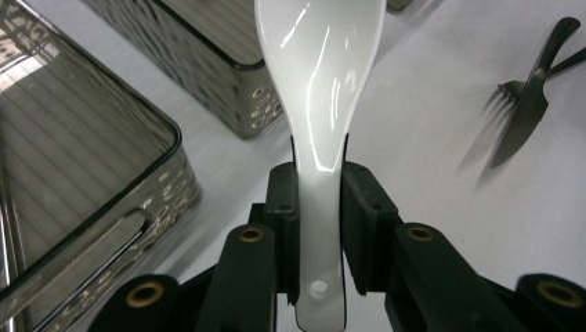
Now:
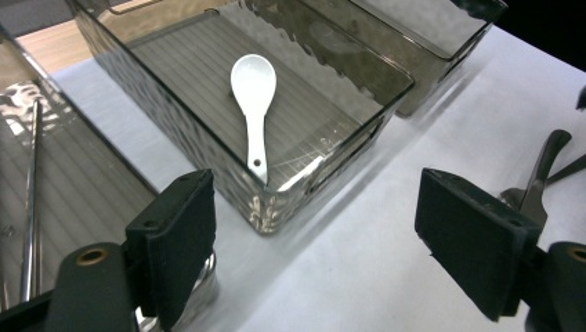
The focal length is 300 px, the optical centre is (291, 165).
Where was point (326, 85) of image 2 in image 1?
out of view
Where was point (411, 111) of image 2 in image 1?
[403, 5]
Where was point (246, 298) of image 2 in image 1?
[231, 199]
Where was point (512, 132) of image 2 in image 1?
[514, 23]
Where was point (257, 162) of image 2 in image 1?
hidden
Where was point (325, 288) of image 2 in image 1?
hidden
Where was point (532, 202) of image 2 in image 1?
[533, 92]
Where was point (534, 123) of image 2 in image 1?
[540, 13]
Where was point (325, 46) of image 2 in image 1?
out of view
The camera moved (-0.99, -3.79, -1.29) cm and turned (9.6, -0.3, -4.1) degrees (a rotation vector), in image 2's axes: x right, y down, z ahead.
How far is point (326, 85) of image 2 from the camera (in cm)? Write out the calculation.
Match in image 1: out of view, so can't triangulate
Depth by eye: about 30.0 cm
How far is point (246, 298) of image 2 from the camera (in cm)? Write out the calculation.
Match in image 1: (231, 199)
Lens distortion: small
Corrected for the turn = (231, 199) rotated by (-9.6, 0.3, 4.1) degrees = (227, 247)
Parallax in y = 247 - 298 = -51 px
Pixels from centre = 247 - 165 = 82 px
Depth = (focal length * move down - pixels from centre * move ahead) / parallax = (300 * (-3.79) - 82 * (-1.29)) / (-51) = (-1137 - (-105.78)) / (-51) = -1031.22 / (-51) = 20.2 cm
